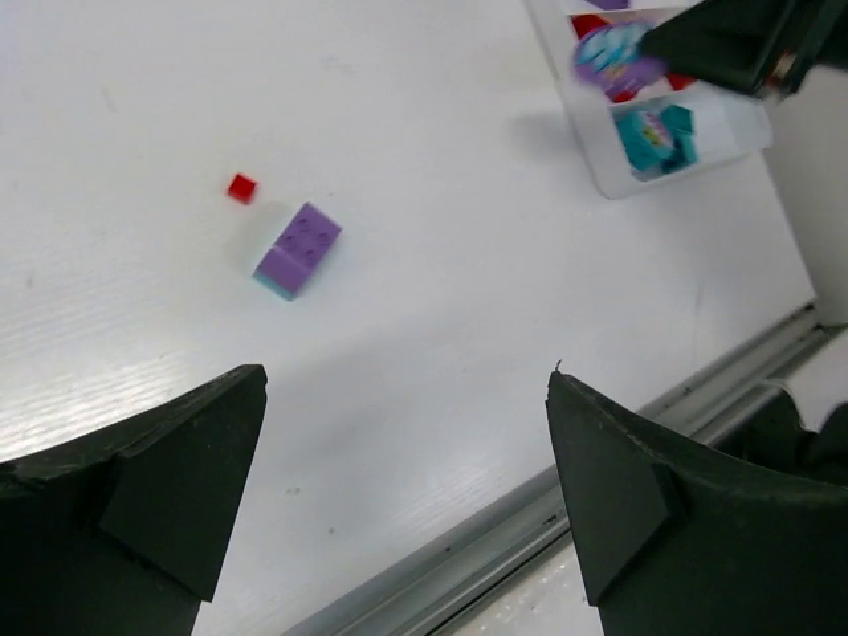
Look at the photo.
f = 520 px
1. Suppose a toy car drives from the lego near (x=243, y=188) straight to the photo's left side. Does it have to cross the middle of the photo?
No.
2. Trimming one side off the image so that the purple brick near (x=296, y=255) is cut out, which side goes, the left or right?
Left.
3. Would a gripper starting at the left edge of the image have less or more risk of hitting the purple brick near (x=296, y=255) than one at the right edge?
More.
